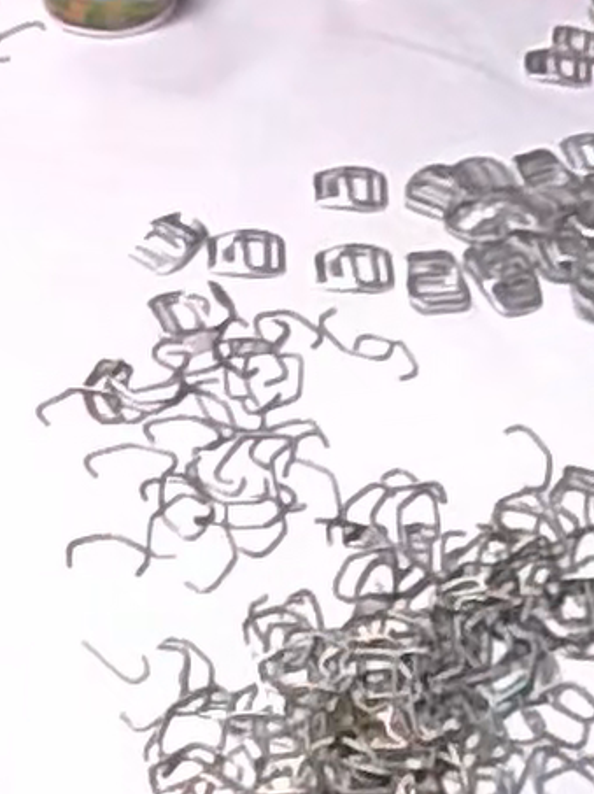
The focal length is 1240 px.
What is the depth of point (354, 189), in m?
0.65
